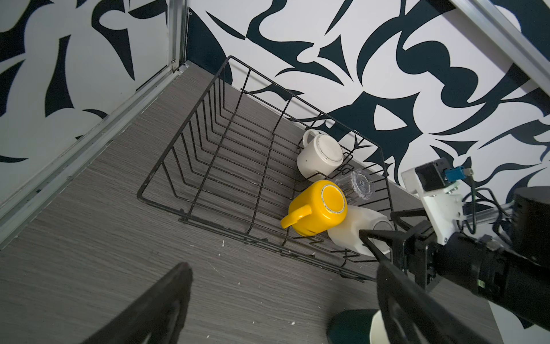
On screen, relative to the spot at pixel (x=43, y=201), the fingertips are lower.
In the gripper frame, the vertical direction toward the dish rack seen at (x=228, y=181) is down.
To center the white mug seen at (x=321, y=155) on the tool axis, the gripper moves 90 millimetres right and 80 millimetres down.
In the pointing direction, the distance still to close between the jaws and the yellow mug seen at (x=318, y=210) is 190 millimetres.
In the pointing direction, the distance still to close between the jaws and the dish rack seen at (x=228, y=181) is 276 millimetres.
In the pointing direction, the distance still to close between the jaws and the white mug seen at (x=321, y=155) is 315 millimetres.
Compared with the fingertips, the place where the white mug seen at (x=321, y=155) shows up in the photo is higher.
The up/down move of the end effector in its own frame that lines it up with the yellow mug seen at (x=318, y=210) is 118 millimetres down.
